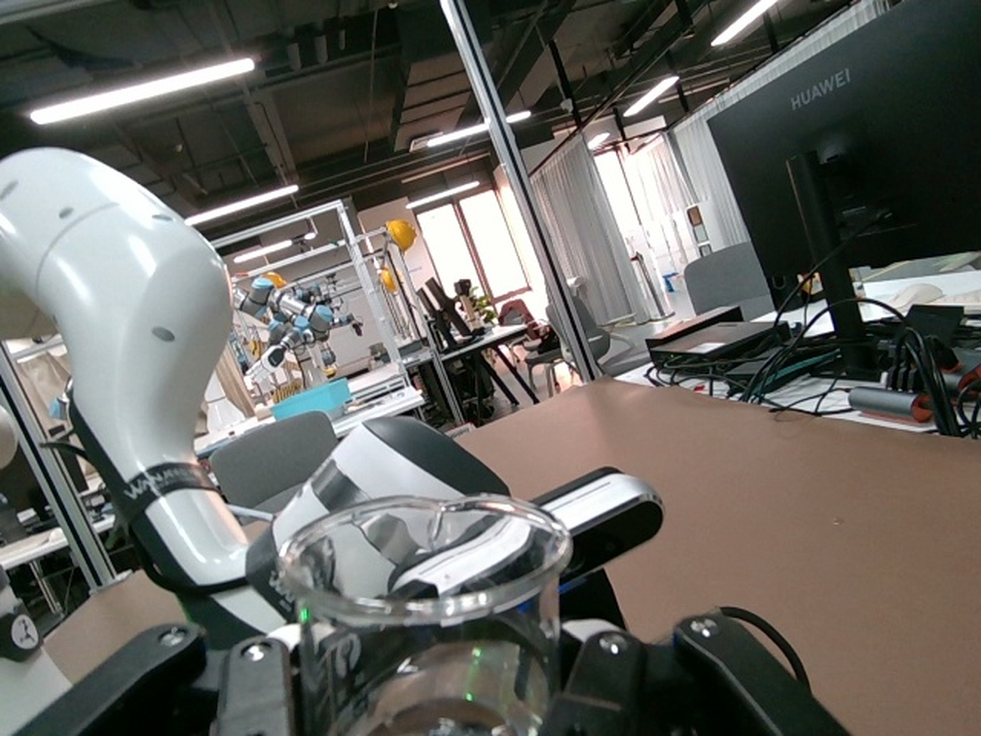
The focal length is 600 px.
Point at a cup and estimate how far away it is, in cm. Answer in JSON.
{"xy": [454, 663], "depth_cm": 9.7}
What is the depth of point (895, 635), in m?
0.38
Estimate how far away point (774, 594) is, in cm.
45.6
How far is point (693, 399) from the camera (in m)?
1.01
